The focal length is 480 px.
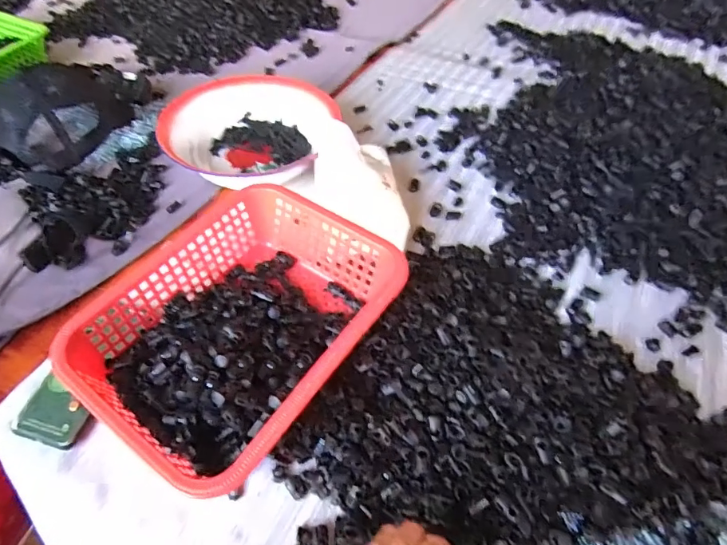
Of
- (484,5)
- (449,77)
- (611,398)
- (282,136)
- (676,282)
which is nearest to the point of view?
(611,398)

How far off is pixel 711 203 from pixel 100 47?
1.047 metres

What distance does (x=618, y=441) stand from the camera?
1.351 feet

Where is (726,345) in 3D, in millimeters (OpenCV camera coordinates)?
(356, 73, 531)

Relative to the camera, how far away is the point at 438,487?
0.404 m

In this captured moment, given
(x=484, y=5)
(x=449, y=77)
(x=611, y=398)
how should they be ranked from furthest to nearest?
(x=484, y=5)
(x=449, y=77)
(x=611, y=398)

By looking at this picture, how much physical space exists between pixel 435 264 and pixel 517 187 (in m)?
0.180

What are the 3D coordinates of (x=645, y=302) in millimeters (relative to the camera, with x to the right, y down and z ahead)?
(295, 31, 556)

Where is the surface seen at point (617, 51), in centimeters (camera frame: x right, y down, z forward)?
(41.7, -37.1, 86.3)

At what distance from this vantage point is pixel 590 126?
68.6cm

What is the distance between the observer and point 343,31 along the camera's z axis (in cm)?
100.9

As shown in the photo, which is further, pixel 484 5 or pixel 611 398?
pixel 484 5

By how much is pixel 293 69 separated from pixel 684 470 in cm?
80.0

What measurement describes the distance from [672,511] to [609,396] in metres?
0.092

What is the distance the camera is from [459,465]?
40.3 centimetres

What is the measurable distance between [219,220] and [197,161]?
0.192 m

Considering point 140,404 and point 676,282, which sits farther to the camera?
point 676,282

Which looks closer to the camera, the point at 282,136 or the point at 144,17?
the point at 282,136

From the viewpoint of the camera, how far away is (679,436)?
1.427ft

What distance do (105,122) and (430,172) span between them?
49.9 centimetres

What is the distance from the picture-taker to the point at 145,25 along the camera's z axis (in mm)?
926

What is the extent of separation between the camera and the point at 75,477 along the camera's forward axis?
0.396m

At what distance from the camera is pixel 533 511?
15.59 inches
